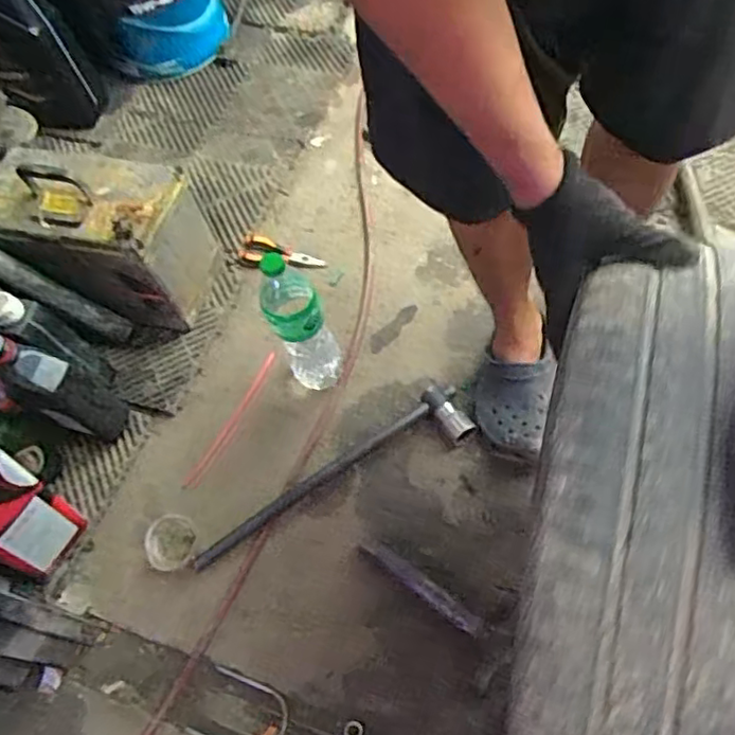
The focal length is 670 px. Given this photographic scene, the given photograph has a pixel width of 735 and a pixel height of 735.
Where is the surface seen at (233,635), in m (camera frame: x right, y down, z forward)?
(-0.171, 0.363, 0.882)

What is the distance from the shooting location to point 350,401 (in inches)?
41.11

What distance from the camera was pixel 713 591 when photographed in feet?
1.072

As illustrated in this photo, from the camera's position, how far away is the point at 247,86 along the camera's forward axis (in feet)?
4.587

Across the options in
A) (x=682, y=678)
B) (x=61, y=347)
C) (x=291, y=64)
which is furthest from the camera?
(x=291, y=64)

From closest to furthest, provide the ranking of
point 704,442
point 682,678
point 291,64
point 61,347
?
point 682,678 < point 704,442 < point 61,347 < point 291,64

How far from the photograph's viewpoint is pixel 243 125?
135.5 cm

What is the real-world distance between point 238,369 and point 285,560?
1.078 ft

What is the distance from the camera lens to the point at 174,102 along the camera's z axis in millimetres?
1395

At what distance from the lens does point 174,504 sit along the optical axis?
0.971m

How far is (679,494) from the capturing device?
13.70 inches

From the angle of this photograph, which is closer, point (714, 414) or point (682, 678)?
point (682, 678)

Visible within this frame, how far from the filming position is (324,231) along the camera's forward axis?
122.5 cm

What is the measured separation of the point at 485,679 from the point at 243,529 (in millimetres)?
392

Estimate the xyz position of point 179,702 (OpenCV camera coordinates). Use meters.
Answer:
(-0.233, 0.432, 0.842)

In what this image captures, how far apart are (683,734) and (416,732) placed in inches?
21.19

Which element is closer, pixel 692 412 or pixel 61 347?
pixel 692 412

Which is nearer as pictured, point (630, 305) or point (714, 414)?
point (714, 414)

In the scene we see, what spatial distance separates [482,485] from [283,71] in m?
0.940

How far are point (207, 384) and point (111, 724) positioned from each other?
497 millimetres

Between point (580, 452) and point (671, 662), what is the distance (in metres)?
0.123

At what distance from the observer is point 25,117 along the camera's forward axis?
1147mm

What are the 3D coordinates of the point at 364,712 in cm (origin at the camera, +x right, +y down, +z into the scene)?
(0.2, 43.9, 80.9)
